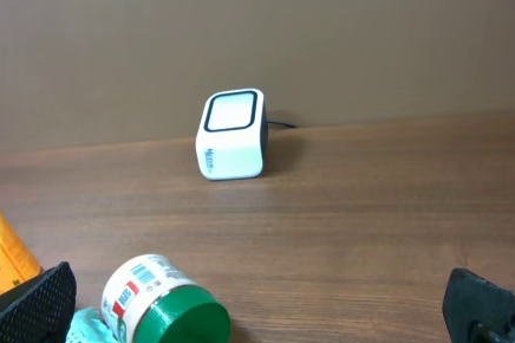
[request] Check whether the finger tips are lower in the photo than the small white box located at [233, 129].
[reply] yes
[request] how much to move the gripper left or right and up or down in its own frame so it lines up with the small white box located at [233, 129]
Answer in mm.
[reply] 38 left, 122 down
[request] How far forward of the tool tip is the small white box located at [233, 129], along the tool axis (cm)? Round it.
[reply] 40
